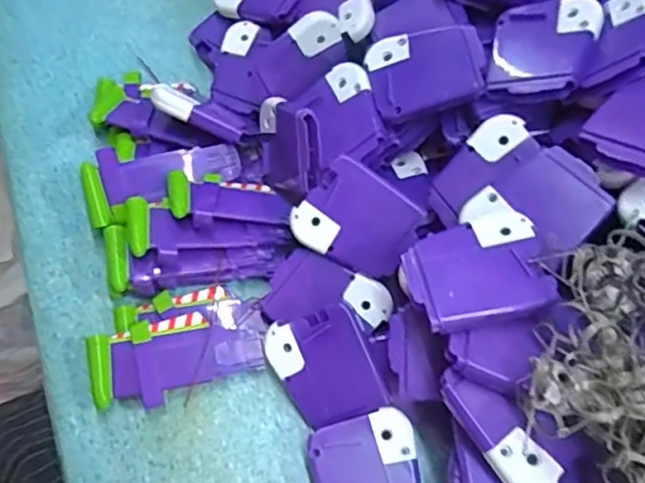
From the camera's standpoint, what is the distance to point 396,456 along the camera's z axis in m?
0.293

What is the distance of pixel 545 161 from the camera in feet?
0.955

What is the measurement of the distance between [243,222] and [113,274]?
7.6 centimetres

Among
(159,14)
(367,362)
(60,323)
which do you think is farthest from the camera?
(159,14)

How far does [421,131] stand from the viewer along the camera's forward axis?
1.101 ft

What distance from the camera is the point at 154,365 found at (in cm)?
31.0

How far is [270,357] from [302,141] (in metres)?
0.117

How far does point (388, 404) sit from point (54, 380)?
17.9 cm

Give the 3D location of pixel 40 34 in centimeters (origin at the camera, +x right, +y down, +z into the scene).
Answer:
(-20.2, -14.9, 42.3)

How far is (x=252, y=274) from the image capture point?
339 mm

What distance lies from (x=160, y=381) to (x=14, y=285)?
1.504 feet

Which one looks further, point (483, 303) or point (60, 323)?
point (60, 323)

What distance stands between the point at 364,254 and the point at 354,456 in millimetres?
102

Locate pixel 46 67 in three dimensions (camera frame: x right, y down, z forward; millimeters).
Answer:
(-191, -120, 408)

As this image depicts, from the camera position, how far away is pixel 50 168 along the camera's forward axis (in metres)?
0.372

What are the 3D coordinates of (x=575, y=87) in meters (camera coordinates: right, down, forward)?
(0.124, -0.075, 0.293)

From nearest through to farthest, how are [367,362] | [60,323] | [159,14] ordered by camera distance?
[367,362], [60,323], [159,14]

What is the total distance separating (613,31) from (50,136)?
0.335 meters

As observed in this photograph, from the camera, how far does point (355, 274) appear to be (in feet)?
1.046

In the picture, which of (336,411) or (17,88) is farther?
(17,88)

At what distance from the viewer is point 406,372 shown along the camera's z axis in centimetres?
28.8

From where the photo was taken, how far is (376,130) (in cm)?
32.2

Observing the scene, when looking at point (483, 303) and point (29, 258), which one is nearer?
point (483, 303)
